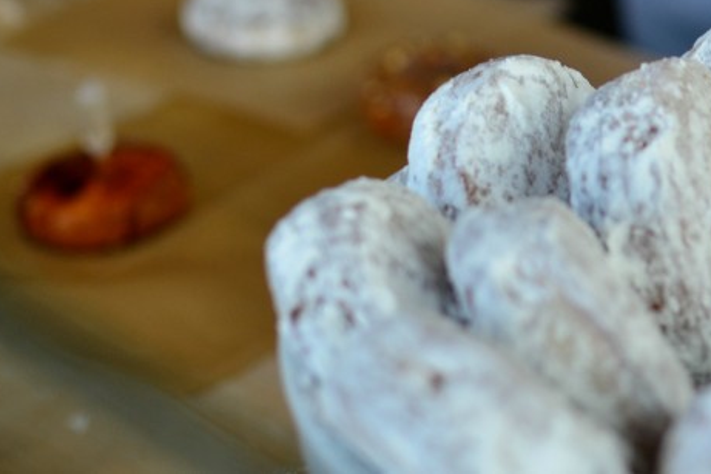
The longest visible dimension of the orange pastry seen at (104,198) is 0.079 m.
The z-distance from the camera to the orange pastry seen at (104,198) is 1.149 m.
